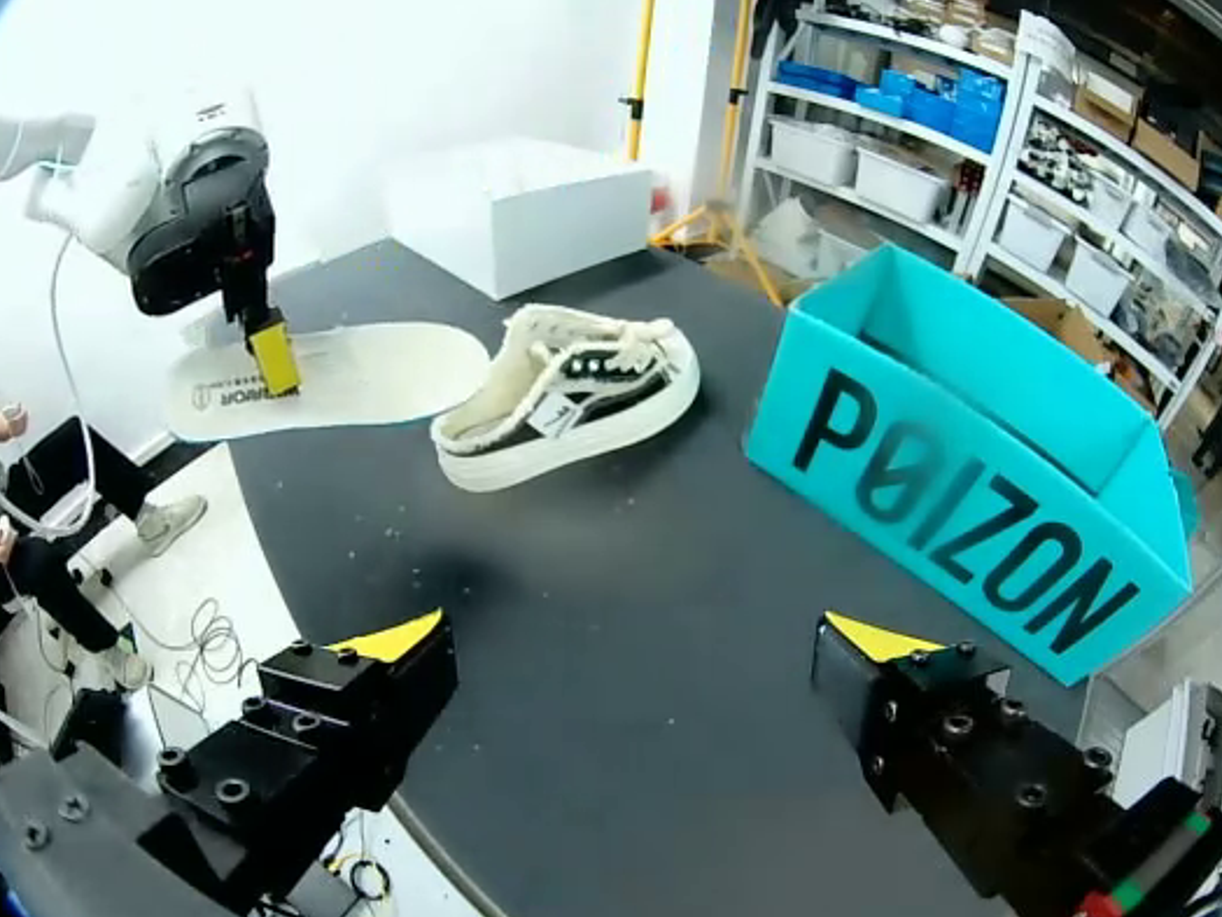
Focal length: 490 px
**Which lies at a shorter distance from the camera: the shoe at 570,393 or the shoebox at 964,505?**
The shoebox

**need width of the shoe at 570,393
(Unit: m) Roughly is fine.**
About 0.14 m

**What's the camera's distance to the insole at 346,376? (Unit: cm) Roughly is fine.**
About 27 cm

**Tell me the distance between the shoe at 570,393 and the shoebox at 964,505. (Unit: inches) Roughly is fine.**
About 12 in

